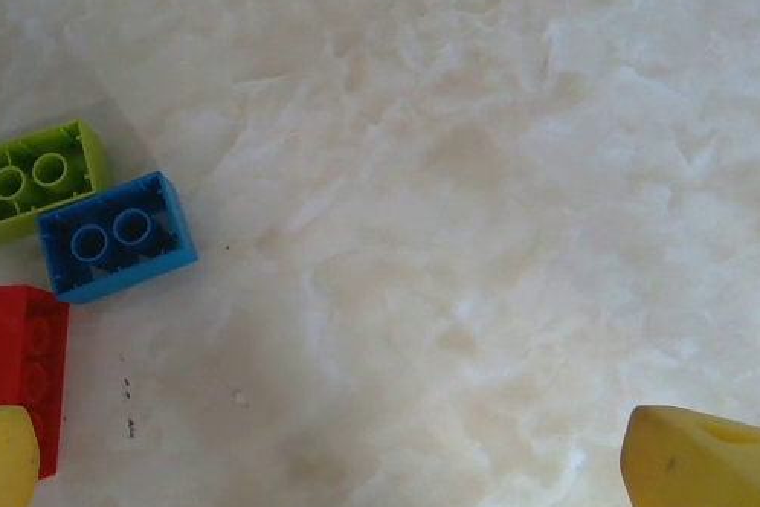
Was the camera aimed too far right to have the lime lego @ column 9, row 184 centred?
yes
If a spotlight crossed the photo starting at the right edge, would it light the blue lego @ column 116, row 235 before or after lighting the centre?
after
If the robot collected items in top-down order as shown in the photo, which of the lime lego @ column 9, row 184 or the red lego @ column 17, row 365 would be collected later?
the red lego
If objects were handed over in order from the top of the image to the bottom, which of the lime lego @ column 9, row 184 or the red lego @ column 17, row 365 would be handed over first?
the lime lego
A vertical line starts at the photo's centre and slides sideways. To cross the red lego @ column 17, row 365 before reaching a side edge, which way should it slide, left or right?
left
